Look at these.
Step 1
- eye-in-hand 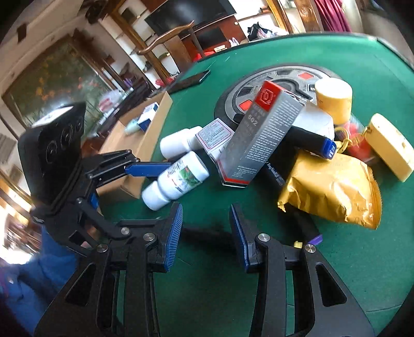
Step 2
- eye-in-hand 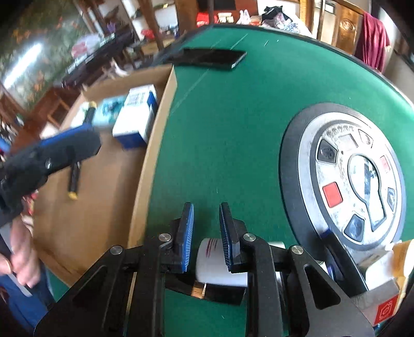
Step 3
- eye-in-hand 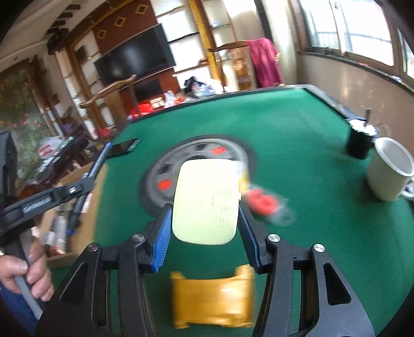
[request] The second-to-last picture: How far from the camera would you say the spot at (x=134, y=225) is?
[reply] 12.2 cm
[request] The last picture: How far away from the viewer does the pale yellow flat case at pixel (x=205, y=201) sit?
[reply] 10.4 cm
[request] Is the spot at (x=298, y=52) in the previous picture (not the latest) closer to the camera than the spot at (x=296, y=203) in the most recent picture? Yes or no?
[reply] no
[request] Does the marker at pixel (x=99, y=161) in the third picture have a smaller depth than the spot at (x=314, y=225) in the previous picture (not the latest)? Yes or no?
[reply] no
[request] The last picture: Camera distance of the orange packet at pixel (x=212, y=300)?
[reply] 10.7 cm
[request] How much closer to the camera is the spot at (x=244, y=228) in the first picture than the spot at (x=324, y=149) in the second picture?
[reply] 5.4 cm
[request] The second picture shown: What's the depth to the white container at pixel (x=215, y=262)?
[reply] 9.8 cm
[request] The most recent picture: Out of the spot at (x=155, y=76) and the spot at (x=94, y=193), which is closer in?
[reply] the spot at (x=94, y=193)
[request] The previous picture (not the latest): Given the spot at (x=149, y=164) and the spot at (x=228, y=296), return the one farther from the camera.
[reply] the spot at (x=149, y=164)
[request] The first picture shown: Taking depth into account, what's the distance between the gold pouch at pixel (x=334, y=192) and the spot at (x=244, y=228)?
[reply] 5.6 cm
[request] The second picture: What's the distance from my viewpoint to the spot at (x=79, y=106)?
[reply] 21.7 cm
